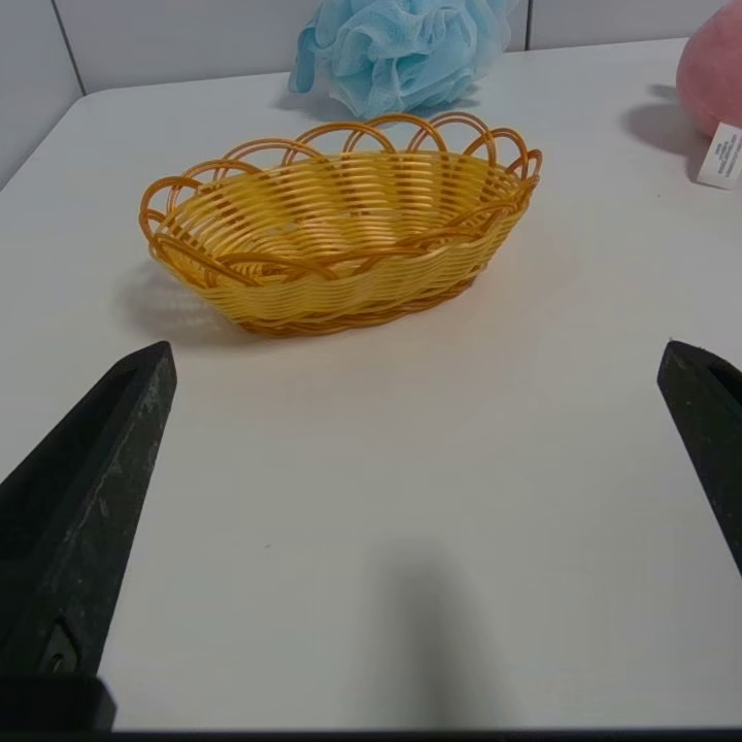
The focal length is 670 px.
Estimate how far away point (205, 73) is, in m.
0.596
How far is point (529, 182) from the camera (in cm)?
29.7
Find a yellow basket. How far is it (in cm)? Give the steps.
Location: (346, 261)
Edge pixels: (166, 266), (538, 181)
Size in pixels = √((538 − 166)² + (266 − 181)²) = 382 px
Physical size ≈ 16.8 cm
Distance from the camera = focal length × physical size / size in pixels = 670 × 16.8 / 382 = 29.5 cm
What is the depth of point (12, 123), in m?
0.483
